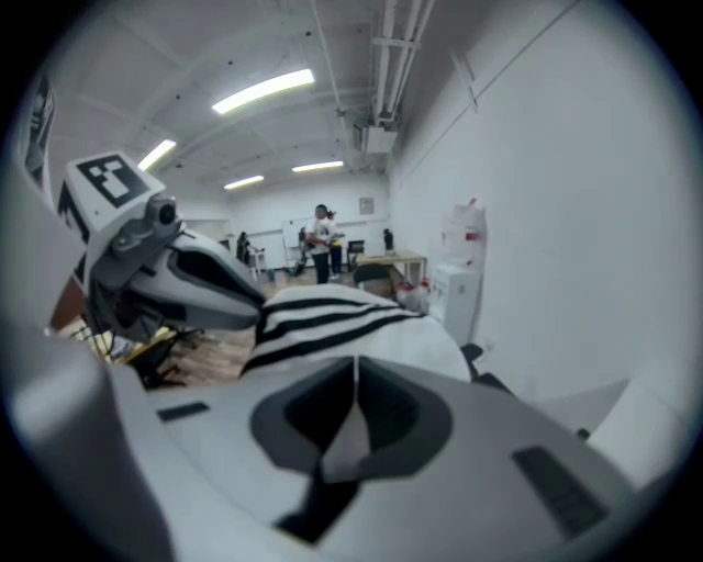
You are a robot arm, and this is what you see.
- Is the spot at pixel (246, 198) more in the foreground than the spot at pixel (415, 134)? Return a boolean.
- false
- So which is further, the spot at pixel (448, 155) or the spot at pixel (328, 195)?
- The spot at pixel (328, 195) sits farther back.
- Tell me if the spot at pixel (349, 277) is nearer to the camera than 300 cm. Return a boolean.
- false
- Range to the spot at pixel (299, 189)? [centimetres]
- The spot at pixel (299, 189) sits about 478 cm away.
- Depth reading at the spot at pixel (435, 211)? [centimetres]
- I'd estimate 180 cm.
